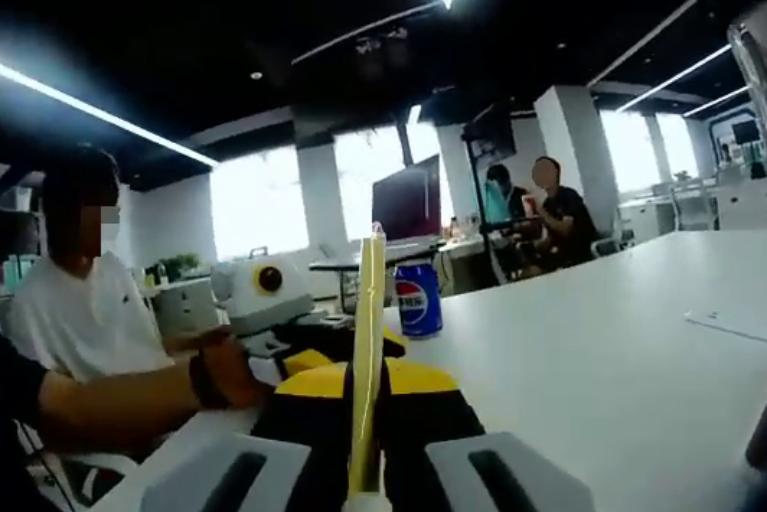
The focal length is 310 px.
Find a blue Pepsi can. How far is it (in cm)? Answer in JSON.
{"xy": [415, 280], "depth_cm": 42.0}
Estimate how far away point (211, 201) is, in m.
4.342
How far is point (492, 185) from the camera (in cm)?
170.4
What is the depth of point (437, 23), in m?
0.771
